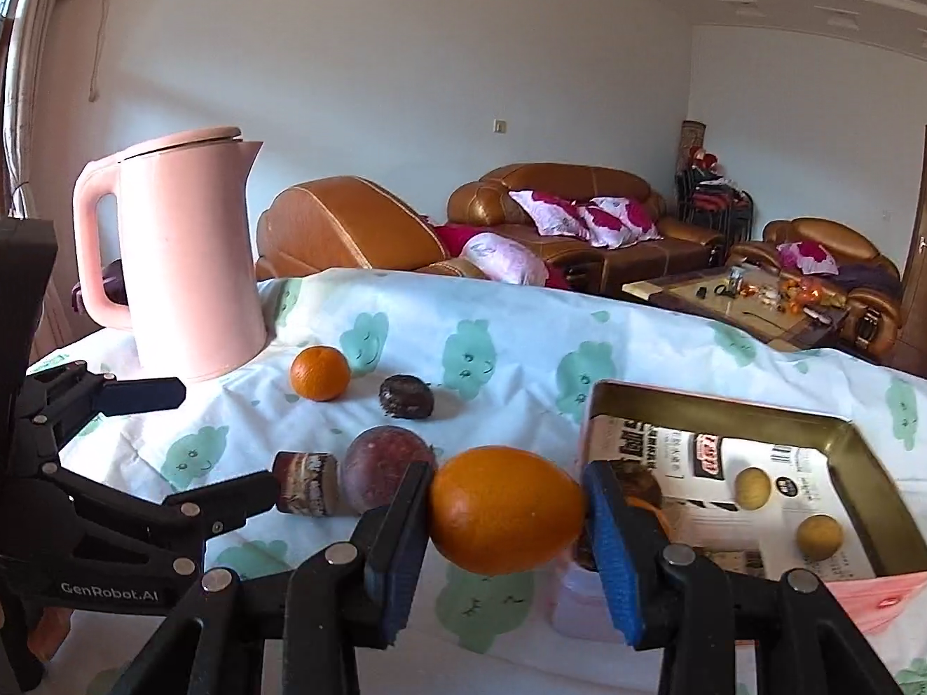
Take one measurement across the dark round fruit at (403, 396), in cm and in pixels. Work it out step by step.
Physical size: about 3.7 cm
Edges: (379, 396), (433, 396)
Size in the image = 433 - 379 = 54 px
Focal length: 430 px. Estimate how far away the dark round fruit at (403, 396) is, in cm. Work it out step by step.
Depth = focal length * physical size / size in the image = 430 * 3.7 / 54 = 29.5 cm
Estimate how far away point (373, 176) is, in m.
2.252
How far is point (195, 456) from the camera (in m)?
0.229
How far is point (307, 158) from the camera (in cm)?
196.0
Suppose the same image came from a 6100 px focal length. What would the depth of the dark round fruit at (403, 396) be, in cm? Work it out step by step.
Depth = focal length * physical size / size in the image = 6100 * 3.7 / 54 = 418.0 cm
